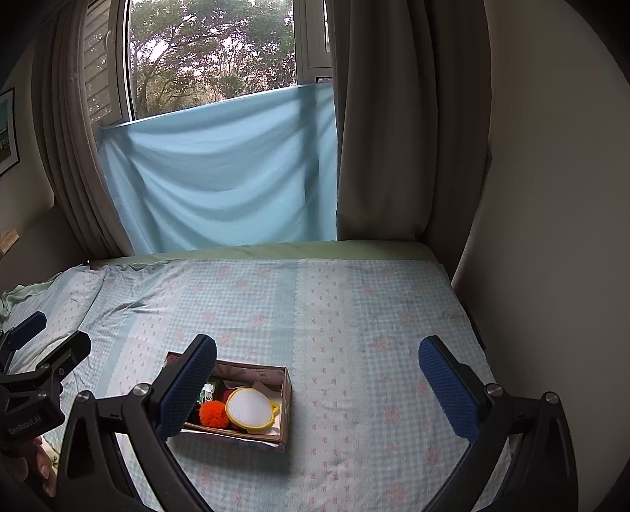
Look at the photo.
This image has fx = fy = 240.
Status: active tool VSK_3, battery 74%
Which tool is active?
VSK_3
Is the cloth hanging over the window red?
No, it's light blue.
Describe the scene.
A bed with a pale checked and patterned sheet stands below a window that has brown curtains and a cloth over its lower part. An open box of assorted items sits on the bed, and dark gripper parts are visible at the edges of the view. Trees can be seen outside.
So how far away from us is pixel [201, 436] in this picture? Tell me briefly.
I'd say 43.3cm.
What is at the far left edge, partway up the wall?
A framed picture.
